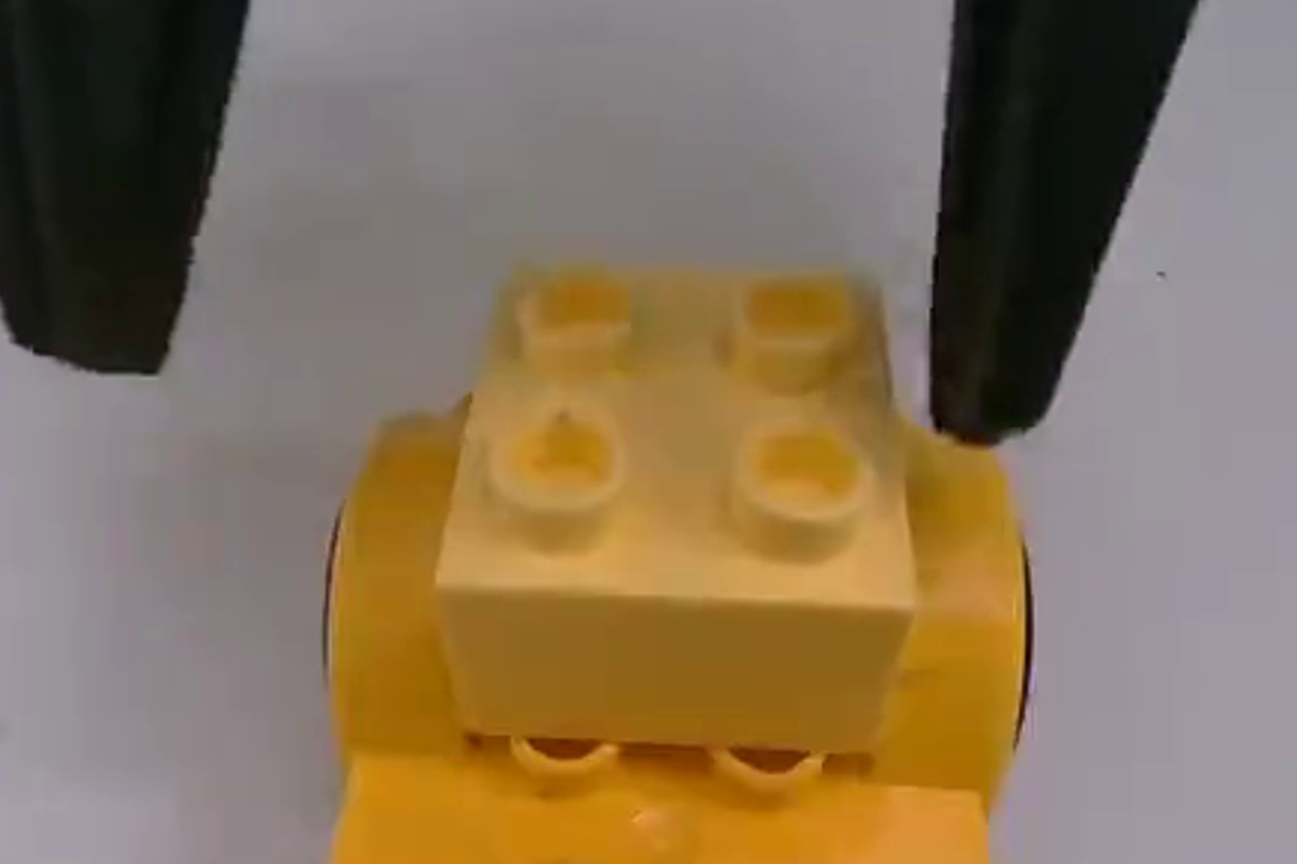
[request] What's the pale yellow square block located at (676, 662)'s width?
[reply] 3.2 centimetres
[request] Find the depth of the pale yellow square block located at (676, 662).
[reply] 8.2 centimetres
